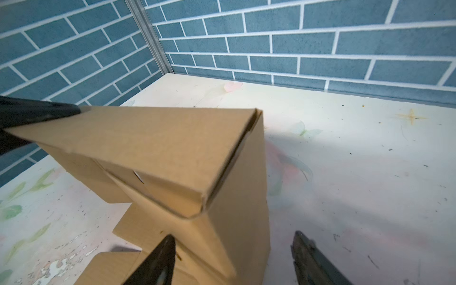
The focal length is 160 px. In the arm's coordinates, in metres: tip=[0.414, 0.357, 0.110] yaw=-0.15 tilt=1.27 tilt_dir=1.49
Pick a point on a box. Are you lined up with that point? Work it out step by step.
Box: at (176, 160)
Where the gripper would land if lowered straight down: (231, 239)
Error right in the picture: about -0.008 m
Error up in the picture: about 0.007 m
Picture right, in the arm's axes = (cos(yaw), sin(yaw)) = (cos(-0.15), sin(-0.15)) = (0.989, -0.149)
Picture up, in the arm's axes = (-sin(yaw), cos(yaw)) = (0.149, 0.989)
Move = error right * picture right + error up * picture up = -0.008 * (0.989, -0.149) + 0.007 * (0.149, 0.989) = (-0.007, 0.008) m
New position = tip + move = (0.414, 0.357) + (-0.007, 0.008) = (0.407, 0.365) m
Distance to move = sqrt((-0.007)^2 + 0.008^2) = 0.011 m
Lined up (within 0.02 m)? 0.011 < 0.02, so yes
